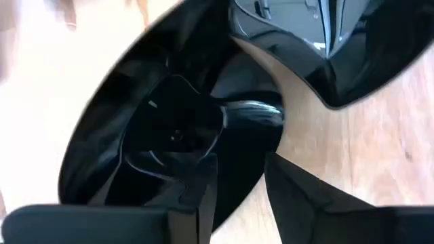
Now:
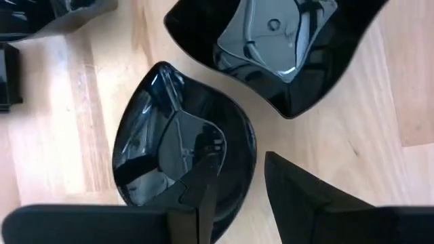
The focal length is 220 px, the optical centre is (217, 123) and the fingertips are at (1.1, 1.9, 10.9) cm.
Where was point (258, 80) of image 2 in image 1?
[289, 53]
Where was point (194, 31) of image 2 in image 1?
out of view
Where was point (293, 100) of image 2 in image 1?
[338, 83]
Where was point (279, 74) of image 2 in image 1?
[315, 47]
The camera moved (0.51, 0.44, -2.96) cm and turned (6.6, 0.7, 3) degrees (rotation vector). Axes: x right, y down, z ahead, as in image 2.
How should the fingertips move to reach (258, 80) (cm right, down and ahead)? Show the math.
Same point in image 1: (289, 53)
Lens distortion: small
With the camera's turn undone = (289, 53) rotated by (-6.6, -0.7, -3) degrees = (281, 77)
Shift in x = 281 - 258 = 23 px
Pixels from centre = 281 - 217 = 64 px
Depth = (focal length * move right - pixels from centre * move ahead) / shift = (220 * 0.51 - 64 * (-2.96)) / 23 = (112.2 - (-189.44)) / 23 = 301.64 / 23 = 13.1 cm
Right of the camera = (x - centre x) * depth / focal length = (258 - 217) * 13.1 / 220 = 2.4 cm
Down from the camera = (y - centre y) * depth / focal length = (80 - 123) * 13.1 / 220 = -2.6 cm
Offset = (right, down, depth) - fingertips = (2.4, -2.6, 13.1) - (1.1, 1.9, 10.9) = (1.3, -4.5, 2.2) cm
Between the fingers? no
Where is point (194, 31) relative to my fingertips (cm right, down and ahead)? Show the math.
Same point in image 1: out of view, so can't triangulate
Estimated depth ≈ 12.1 cm
Right of the camera = (x - centre x) * depth / focal length = (194 - 217) * 12.1 / 220 = -1.3 cm
Down from the camera = (y - centre y) * depth / focal length = (31 - 123) * 12.1 / 220 = -5.1 cm
Offset = (right, down, depth) - fingertips = (-1.3, -5.1, 12.1) - (1.1, 1.9, 10.9) = (-2.4, -7.0, 1.2) cm
Between the fingers? no
